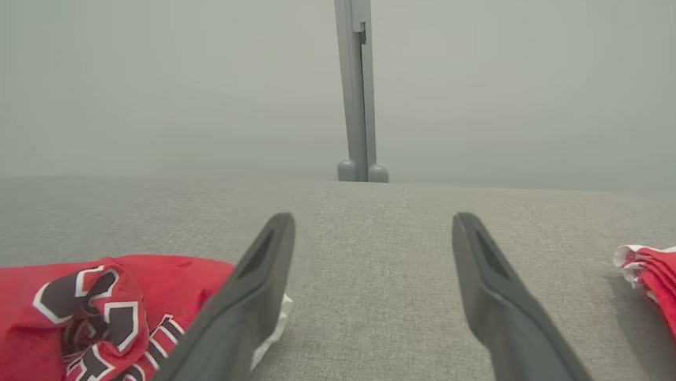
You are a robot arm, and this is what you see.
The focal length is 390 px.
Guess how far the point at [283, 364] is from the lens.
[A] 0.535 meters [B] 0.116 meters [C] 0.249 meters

C

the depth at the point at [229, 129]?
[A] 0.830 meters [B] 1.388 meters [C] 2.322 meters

A

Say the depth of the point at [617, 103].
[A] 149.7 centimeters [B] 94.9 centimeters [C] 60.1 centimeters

C

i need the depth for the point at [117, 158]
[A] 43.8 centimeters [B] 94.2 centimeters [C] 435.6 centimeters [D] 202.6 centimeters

B

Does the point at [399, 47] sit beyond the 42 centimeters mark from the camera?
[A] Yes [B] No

A

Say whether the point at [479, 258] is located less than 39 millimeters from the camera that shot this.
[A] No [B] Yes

A

